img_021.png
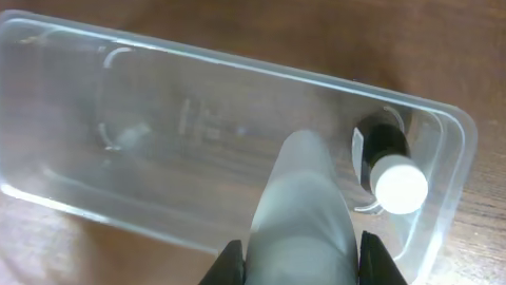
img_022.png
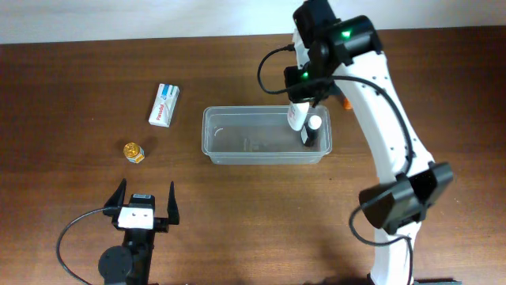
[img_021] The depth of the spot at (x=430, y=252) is thirty-one centimetres.
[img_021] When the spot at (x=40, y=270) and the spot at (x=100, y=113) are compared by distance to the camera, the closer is the spot at (x=100, y=113).
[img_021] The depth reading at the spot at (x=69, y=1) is thirty-three centimetres.
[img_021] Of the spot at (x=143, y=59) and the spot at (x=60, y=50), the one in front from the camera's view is the spot at (x=60, y=50).
